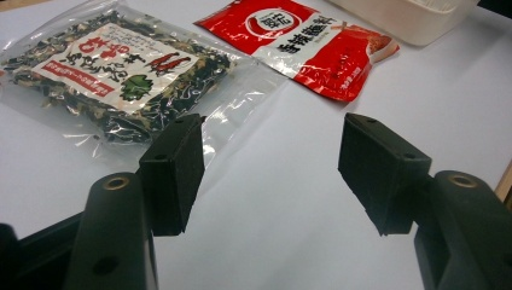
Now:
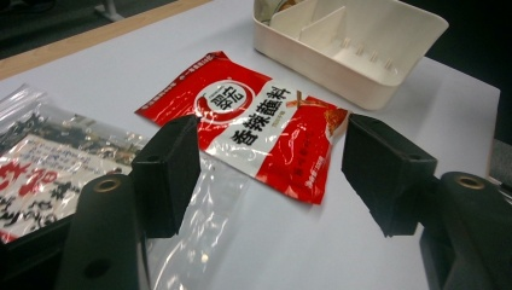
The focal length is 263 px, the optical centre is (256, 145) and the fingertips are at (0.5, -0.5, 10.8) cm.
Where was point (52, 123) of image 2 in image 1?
[127, 19]
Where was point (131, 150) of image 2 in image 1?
[188, 43]
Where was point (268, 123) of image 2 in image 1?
[311, 41]
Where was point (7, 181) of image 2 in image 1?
[93, 48]
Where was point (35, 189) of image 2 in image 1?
[113, 55]
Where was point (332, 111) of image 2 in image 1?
[376, 37]
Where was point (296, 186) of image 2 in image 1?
[330, 88]
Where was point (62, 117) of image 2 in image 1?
[135, 16]
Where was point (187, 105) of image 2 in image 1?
[239, 22]
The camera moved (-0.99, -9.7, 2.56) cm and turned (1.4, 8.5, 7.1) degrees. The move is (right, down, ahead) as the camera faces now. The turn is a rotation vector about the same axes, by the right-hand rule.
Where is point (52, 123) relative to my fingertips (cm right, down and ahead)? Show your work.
Same point in image 1: (127, 19)
Lens distortion: small
Corrected for the turn = (127, 19) rotated by (-1.4, -8.5, -7.1) degrees = (60, 36)
Shift in y = 36 - 123 = -87 px
Pixels from centre = 36 - 145 = -109 px
Depth = (focal length * move down - pixels from centre * move ahead) / shift = (263 * (-9.7) - (-109) * 2.56) / (-87) = (-2551.1 - (-279.04)) / (-87) = -2272.06 / (-87) = 26.1 cm
Right of the camera ~ -20.4 cm
Down from the camera ~ -2.2 cm
Offset = (right, down, depth) - fingertips = (-20.4, -2.2, 26.1) - (0.5, -0.5, 10.8) = (-20.9, -1.7, 15.3) cm
Would the fingertips close on that exact spot? no
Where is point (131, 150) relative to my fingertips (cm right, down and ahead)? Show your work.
Same point in image 1: (188, 43)
Lens distortion: small
Corrected for the turn = (188, 43) rotated by (-1.4, -8.5, -7.1) degrees = (133, 57)
Shift in y = 57 - 150 = -93 px
Pixels from centre = 57 - 145 = -88 px
Depth = (focal length * move down - pixels from centre * move ahead) / shift = (263 * (-9.7) - (-88) * 2.56) / (-93) = (-2551.1 - (-225.28)) / (-93) = -2325.82 / (-93) = 25.0 cm
Right of the camera = (x - centre x) * depth / focal length = (131 - 256) * 25.0 / 263 = -11.9 cm
Down from the camera = (y - centre y) * depth / focal length = (150 - 145) * 25.0 / 263 = 0.5 cm
Offset = (right, down, depth) - fingertips = (-11.9, 0.5, 25.0) - (0.5, -0.5, 10.8) = (-12.4, 1.0, 14.2) cm
Would the fingertips close on that exact spot? no
